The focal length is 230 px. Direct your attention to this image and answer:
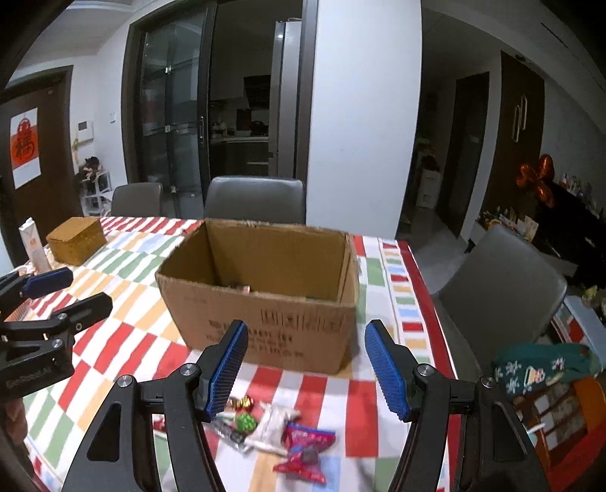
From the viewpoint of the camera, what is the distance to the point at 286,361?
0.288 meters

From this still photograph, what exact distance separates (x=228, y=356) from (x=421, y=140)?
384.5 centimetres

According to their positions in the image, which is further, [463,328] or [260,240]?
[463,328]

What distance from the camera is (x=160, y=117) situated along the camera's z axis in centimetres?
128.7

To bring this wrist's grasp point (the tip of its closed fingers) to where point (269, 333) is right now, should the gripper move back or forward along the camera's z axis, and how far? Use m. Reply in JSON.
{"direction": "forward", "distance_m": 0.121}

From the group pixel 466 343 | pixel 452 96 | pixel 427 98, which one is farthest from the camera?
pixel 427 98

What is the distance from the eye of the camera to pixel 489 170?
1.660 m

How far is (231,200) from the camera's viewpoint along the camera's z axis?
30.65 inches

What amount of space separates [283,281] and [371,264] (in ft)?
0.788

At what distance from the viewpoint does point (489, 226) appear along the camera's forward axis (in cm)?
164.9

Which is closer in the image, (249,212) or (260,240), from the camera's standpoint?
(260,240)

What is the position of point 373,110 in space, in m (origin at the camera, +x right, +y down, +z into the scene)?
(0.366, -0.820, 1.044)

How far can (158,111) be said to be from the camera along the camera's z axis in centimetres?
126.1

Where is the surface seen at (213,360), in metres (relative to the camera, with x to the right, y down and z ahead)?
(-0.036, 0.039, 0.080)

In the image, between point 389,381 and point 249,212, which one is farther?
point 249,212

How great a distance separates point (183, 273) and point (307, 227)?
0.623 feet

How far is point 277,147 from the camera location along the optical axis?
1490mm

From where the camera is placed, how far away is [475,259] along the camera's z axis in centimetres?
61.5

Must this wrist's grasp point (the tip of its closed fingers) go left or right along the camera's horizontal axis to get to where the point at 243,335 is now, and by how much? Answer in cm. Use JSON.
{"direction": "left", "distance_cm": 3.1}

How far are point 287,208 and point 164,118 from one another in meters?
1.471

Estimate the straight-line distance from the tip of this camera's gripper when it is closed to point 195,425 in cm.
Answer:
8.7

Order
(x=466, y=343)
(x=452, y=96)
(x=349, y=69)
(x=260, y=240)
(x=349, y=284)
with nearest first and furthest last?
(x=349, y=284) < (x=260, y=240) < (x=466, y=343) < (x=349, y=69) < (x=452, y=96)

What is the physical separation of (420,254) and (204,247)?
6.869ft

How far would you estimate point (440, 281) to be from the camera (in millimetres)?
1704

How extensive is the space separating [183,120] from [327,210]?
4.098ft

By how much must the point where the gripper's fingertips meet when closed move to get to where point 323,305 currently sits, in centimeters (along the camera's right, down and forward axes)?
(1.4, 0.5, 8.4)

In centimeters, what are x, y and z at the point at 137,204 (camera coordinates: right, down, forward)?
(-69.8, -23.1, 76.0)
